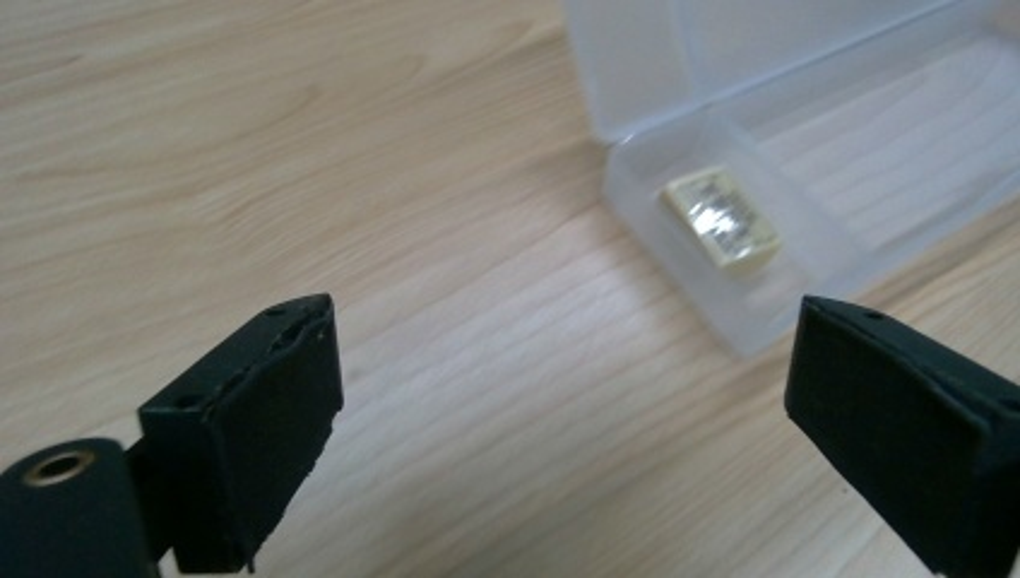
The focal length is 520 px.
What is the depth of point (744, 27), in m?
0.174
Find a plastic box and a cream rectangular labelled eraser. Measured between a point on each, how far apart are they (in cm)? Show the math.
Plastic box: pixel (845, 97), depth ~ 20.4 cm
Cream rectangular labelled eraser: pixel (706, 198), depth ~ 17.0 cm
Offset in the image plane ~ 8.2 cm
Depth offset = 20.4 - 17.0 = 3.4 cm
Straight-line distance = sqrt(offset in the image plane**2 + depth offset**2) = sqrt(8.2**2 + 3.4**2) = 8.9 cm
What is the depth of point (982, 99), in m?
0.207
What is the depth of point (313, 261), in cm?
15.6
